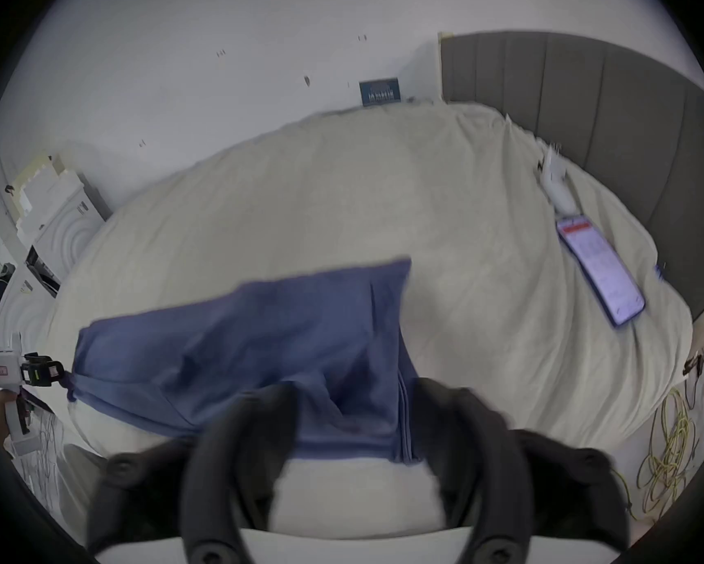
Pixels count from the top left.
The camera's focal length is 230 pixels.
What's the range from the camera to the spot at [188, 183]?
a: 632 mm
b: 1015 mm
a
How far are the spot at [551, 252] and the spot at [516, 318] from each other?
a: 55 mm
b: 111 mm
b
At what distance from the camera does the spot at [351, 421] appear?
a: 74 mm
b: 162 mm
b
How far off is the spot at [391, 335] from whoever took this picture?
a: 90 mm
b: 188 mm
b
